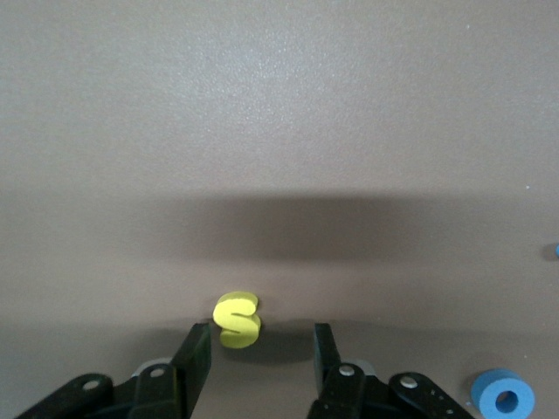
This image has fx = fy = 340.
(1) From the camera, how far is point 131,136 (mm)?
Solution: Depth: 146 mm.
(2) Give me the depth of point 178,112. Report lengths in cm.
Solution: 14.3 cm from the camera.
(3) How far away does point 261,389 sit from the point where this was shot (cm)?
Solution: It's 16.6 cm away.
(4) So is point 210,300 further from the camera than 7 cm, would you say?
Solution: yes
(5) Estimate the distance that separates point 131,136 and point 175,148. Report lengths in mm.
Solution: About 20 mm.
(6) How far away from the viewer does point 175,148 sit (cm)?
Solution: Looks like 14.6 cm.
